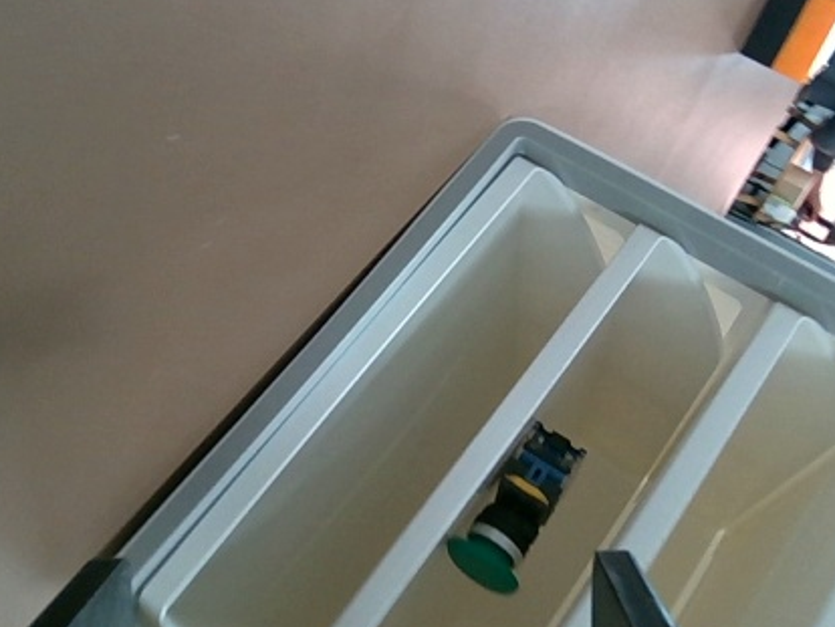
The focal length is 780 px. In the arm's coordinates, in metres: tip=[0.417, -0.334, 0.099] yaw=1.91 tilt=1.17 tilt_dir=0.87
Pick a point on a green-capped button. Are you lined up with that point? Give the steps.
Green-capped button: pixel (515, 517)
Spot straight below the gripper: (53, 295)
Gap right in the picture ~ 0.084 m
Gap up in the picture ~ -0.189 m
Picture right, in the arm's axes = (cos(yaw), sin(yaw)) = (cos(1.91), sin(1.91)) = (-0.333, 0.943)
Picture up, in the arm's axes = (-sin(yaw), cos(yaw)) = (-0.943, -0.333)
Move = gap right * picture right + gap up * picture up = 0.084 * (-0.333, 0.943) + (-0.189) * (-0.943, -0.333) = (0.150, 0.142) m
Target = tip + move = (0.417, -0.334) + (0.150, 0.142) = (0.567, -0.192) m
Distance to move = sqrt(0.150**2 + 0.142**2) = 0.207 m
Lined up (within 0.02 m)? 0.207 >= 0.02, so no
